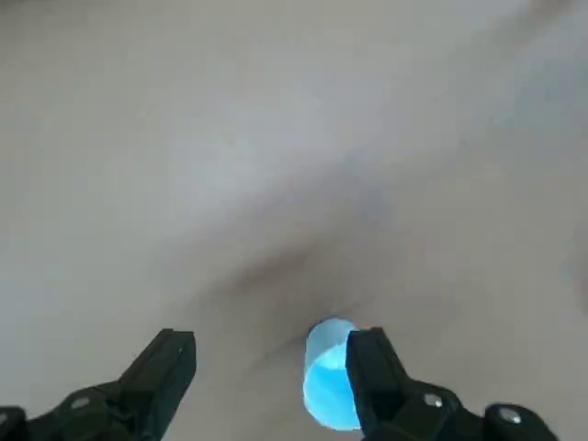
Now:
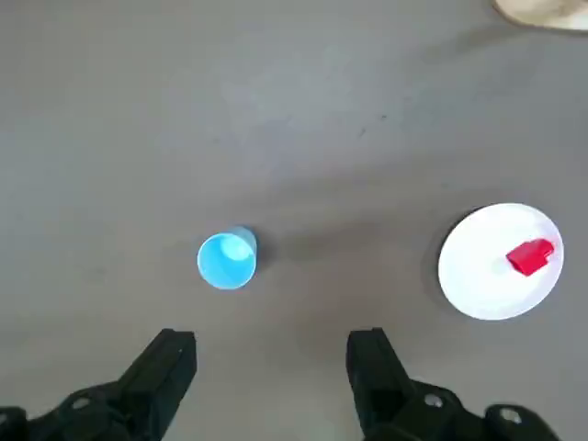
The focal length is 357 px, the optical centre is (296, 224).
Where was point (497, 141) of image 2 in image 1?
out of view
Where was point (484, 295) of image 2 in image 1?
out of view
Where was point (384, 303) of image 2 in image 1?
[543, 373]
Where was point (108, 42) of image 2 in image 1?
[91, 116]
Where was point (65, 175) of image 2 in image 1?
[58, 319]
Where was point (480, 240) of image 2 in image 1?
out of view
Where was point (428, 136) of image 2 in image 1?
[545, 137]
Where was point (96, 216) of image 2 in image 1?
[115, 366]
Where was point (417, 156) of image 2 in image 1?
[538, 166]
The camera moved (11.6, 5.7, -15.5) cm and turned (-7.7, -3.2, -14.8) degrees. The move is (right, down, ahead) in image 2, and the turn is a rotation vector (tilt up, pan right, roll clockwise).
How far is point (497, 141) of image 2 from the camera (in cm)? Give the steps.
Match in image 1: out of view, so can't triangulate
Estimated depth ≈ 49.8 cm
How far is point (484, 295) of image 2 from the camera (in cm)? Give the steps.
Match in image 1: out of view, so can't triangulate
Estimated depth ≈ 54.2 cm
